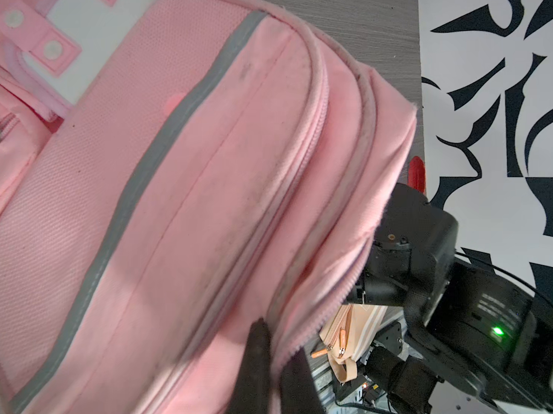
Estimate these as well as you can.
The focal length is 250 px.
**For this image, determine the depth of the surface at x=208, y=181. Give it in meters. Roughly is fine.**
approx. 0.11 m

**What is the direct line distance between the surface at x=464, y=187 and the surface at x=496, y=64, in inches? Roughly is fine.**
approx. 10 in

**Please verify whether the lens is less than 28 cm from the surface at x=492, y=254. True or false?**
false

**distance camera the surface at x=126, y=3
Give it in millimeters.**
approx. 160 mm

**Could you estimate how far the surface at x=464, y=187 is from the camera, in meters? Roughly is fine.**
approx. 0.61 m

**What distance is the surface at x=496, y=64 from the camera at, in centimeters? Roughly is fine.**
approx. 51 cm

